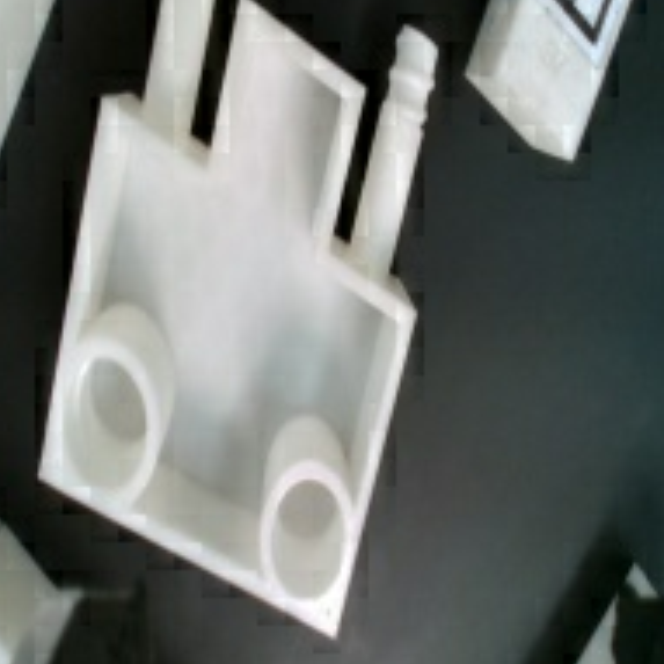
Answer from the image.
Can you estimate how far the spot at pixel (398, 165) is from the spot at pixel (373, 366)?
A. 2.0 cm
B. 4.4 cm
B
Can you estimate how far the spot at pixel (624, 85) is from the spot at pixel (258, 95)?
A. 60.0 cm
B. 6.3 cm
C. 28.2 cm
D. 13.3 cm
D
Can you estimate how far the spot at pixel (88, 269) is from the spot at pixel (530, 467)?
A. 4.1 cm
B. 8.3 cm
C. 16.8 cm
C
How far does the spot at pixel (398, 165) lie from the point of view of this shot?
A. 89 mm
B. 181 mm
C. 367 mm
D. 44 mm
B
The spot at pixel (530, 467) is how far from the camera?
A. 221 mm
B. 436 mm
A
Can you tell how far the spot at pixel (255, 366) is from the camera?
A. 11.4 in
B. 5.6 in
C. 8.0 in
C
